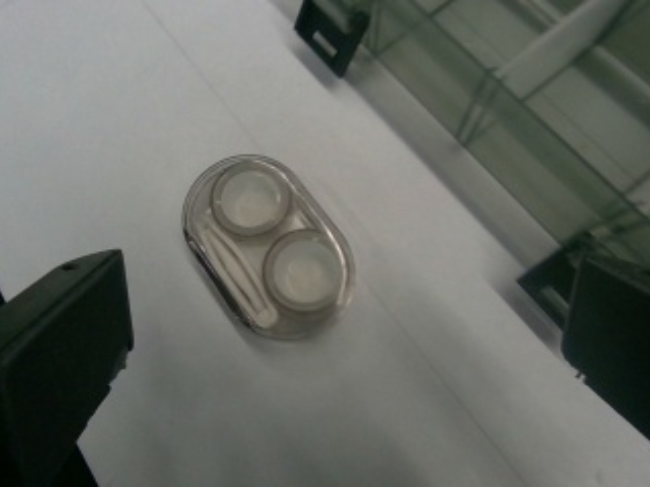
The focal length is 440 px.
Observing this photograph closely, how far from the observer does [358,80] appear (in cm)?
16.7

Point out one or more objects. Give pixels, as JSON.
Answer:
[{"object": "small clear oval case", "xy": [269, 244]}]

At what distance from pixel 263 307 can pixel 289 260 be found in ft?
0.053

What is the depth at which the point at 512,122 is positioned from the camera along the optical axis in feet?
0.392

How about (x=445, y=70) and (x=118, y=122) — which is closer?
(x=445, y=70)

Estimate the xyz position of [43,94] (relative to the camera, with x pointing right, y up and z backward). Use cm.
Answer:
(-11.6, 6.1, -17.5)

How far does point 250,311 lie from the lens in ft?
0.434

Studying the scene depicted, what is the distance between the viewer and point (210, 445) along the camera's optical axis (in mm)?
139

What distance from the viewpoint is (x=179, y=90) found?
0.172 meters

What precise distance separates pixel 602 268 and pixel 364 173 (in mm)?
89

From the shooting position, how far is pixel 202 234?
13.8cm

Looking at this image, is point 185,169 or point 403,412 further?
point 185,169

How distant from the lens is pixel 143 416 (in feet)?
0.466

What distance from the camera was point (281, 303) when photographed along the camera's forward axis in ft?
0.430

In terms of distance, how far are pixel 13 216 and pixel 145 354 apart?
7.7 cm

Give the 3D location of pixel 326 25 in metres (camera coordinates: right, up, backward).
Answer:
(0.000, 0.076, -0.152)

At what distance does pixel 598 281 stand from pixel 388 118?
0.099 m
